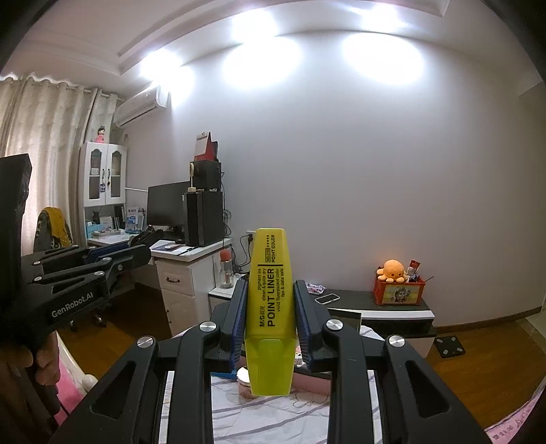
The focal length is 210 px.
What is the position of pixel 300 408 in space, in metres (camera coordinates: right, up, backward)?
(0.052, -0.287, -0.256)

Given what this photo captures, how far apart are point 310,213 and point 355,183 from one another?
1.216 ft

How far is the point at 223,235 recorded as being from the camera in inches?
60.17

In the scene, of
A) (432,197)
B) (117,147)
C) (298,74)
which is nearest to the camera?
(432,197)

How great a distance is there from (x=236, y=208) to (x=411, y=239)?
4.235 feet

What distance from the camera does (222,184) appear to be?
1566mm

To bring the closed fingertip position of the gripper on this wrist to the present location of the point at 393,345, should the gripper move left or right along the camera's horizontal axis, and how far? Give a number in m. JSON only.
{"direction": "right", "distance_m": 0.046}

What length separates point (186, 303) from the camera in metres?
1.185

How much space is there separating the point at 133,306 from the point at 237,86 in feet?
7.401

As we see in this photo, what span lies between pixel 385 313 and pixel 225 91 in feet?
6.558

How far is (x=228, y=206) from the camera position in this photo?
62.27 inches

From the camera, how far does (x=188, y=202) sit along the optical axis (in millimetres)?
1282

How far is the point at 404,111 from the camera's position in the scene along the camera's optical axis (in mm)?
1066

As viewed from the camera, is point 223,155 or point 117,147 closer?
point 223,155

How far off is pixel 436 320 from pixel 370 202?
1143mm

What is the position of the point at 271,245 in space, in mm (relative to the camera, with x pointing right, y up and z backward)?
(2, -7, -126)

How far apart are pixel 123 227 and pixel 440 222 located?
3001 millimetres

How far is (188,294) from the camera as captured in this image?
3.815ft

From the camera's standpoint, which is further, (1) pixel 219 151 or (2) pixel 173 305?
(1) pixel 219 151

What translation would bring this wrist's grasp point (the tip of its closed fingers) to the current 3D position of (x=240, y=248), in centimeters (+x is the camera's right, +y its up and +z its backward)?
(-21.9, -7.1, -146.4)

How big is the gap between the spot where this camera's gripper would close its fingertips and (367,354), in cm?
7.5

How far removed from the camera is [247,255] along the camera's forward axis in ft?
5.189

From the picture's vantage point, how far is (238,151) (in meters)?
1.487

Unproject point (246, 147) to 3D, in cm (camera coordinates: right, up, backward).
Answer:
(-16.6, 64.4, -146.4)

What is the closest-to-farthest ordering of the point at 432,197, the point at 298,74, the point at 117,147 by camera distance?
1. the point at 432,197
2. the point at 298,74
3. the point at 117,147

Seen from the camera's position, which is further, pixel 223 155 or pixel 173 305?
pixel 223 155

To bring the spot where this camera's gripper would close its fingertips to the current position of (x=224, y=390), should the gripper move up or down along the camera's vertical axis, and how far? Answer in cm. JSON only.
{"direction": "down", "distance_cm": 24.3}
